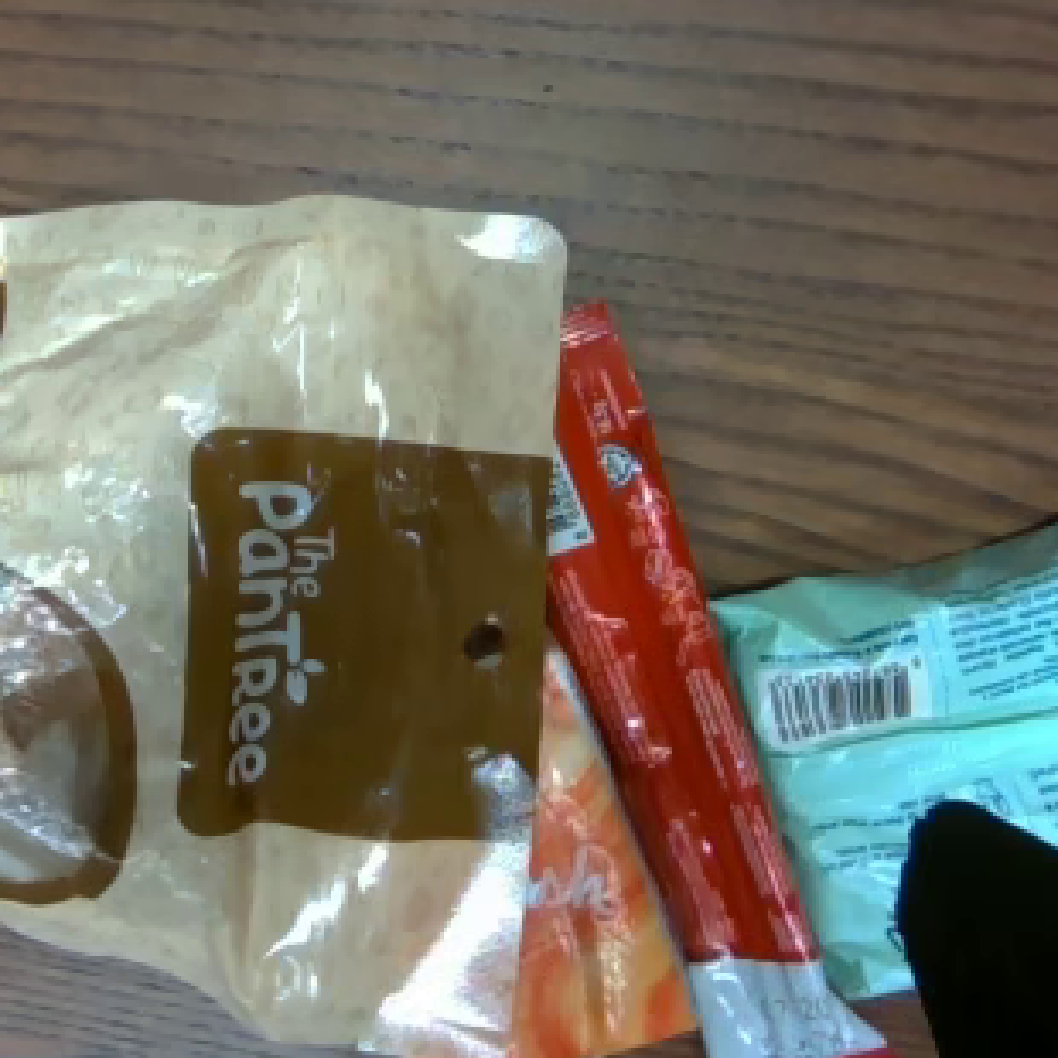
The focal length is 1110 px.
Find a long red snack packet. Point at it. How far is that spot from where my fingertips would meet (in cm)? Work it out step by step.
Where the fingertips would meet: pixel (377, 856), depth ≈ 9.5 cm
Long red snack packet: pixel (629, 605), depth ≈ 20.1 cm
Forward = object depth − fingertip depth = 20.1 − 9.5 = 10.6 cm
Right of the fingertips ≈ 4.6 cm
Down from the fingertips ≈ -0.6 cm
Distance = √(forward² + right² + down²) = √(10.6² + 4.6² + (-0.6)²) = 11.6 cm
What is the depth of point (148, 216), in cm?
20.2
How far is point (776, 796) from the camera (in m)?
0.20
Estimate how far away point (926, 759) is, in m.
0.20
